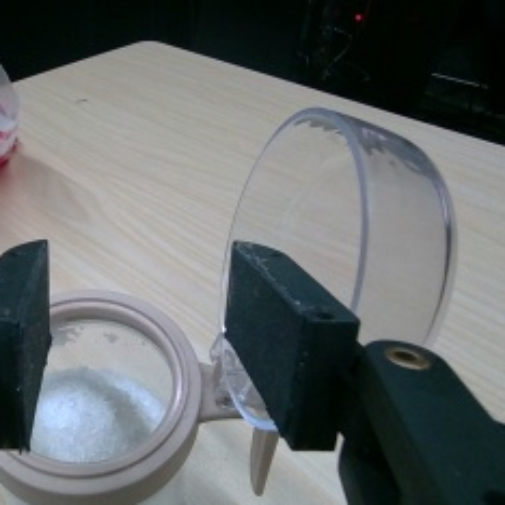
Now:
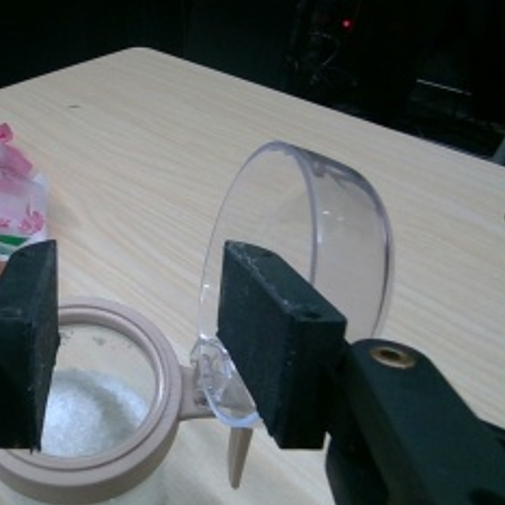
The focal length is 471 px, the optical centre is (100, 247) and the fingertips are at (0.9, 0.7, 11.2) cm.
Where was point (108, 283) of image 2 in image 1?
[119, 278]
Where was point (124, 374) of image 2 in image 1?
[138, 372]
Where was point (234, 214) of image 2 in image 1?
[256, 200]
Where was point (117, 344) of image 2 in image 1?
[130, 340]
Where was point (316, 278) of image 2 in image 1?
[367, 259]
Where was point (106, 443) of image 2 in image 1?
[120, 447]
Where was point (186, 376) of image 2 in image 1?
[207, 374]
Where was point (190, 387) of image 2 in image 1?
[211, 386]
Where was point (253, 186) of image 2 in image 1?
[281, 164]
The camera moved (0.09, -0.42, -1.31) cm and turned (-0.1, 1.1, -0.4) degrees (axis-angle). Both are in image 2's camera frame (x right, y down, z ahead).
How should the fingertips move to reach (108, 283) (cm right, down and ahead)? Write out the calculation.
Match in image 1: (119, 278)
Lens distortion: small
Without the rotation = (119, 278) rotated by (0.1, -1.1, 0.4) degrees = (110, 277)
Disparity in y = 277 - 283 = -6 px, too small to triangulate
Estimated depth ~ 33.6 cm
Right of the camera = (x - centre x) * depth / focal length = (108 - 100) * 33.6 / 471 = 0.6 cm
Down from the camera = (y - centre y) * depth / focal length = (283 - 247) * 33.6 / 471 = 2.6 cm
From the fingertips = (right, down, depth) - fingertips = (0.6, 2.6, 33.6) - (0.9, 0.7, 11.2) = (-0.3, 1.9, 22.4) cm
Would closing now pinch that exact spot? no
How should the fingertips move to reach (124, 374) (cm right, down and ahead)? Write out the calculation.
Match in image 1: (138, 372)
Lens distortion: small
Without the rotation = (138, 372) rotated by (0.1, -1.1, 0.4) degrees = (128, 371)
Disparity in x = 128 - 124 = 4 px, too small to triangulate
Estimated depth ~ 18.4 cm
Right of the camera = (x - centre x) * depth / focal length = (124 - 100) * 18.4 / 471 = 0.9 cm
Down from the camera = (y - centre y) * depth / focal length = (374 - 247) * 18.4 / 471 = 5.0 cm
From the fingertips = (right, down, depth) - fingertips = (0.9, 5.0, 18.4) - (0.9, 0.7, 11.2) = (0.0, 4.3, 7.2) cm
Would closing now pinch that exact spot? no
